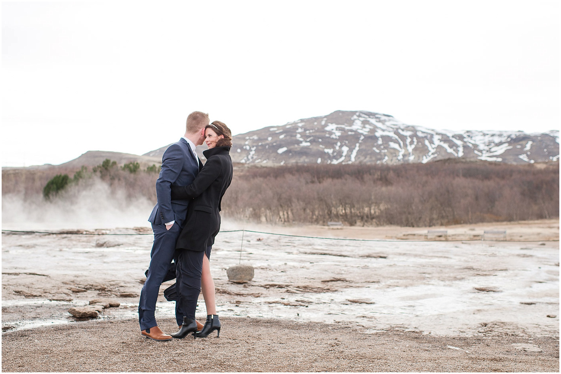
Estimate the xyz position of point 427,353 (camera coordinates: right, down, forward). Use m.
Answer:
(1.45, 1.64, 4.95)

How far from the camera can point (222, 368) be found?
3.93 meters

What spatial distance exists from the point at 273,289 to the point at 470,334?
369cm

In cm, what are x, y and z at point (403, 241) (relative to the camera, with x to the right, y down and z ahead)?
(476, 213, 1950)

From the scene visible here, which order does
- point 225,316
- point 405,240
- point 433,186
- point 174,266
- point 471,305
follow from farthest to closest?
point 433,186 → point 405,240 → point 471,305 → point 225,316 → point 174,266

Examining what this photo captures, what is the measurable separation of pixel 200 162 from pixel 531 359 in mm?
3801

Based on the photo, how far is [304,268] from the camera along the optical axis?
11766mm

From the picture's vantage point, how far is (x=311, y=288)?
30.8ft

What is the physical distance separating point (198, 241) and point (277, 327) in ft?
7.17

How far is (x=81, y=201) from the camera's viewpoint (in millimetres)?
30953

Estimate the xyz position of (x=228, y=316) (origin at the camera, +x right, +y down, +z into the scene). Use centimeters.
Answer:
(-68, 171, 664)

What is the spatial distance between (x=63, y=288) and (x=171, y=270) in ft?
15.2

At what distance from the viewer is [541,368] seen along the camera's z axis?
180 inches

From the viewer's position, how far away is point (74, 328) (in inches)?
213

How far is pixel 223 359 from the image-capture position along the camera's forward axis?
13.6 ft

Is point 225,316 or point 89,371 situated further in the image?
point 225,316

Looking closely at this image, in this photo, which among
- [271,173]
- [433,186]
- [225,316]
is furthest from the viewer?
[271,173]

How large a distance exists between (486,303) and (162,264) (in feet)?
20.3

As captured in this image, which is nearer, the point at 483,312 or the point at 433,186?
the point at 483,312

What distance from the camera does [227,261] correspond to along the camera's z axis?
1255cm

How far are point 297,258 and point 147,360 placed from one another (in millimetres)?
9998

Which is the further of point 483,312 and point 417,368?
point 483,312

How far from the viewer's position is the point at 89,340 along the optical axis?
15.7 ft
